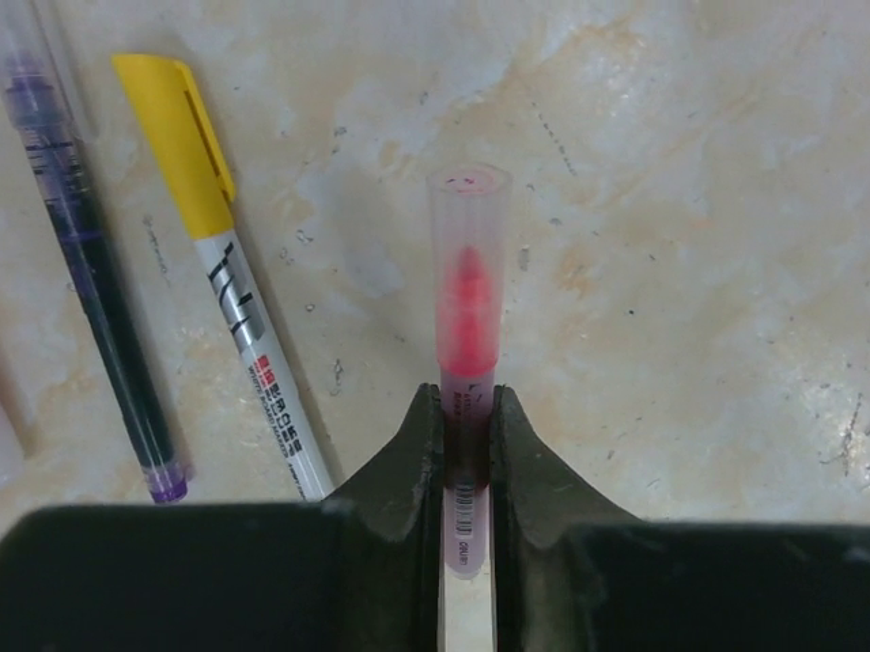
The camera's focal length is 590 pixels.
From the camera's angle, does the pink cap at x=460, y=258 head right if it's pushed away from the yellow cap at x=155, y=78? yes
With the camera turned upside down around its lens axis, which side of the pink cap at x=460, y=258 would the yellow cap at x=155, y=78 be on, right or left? right
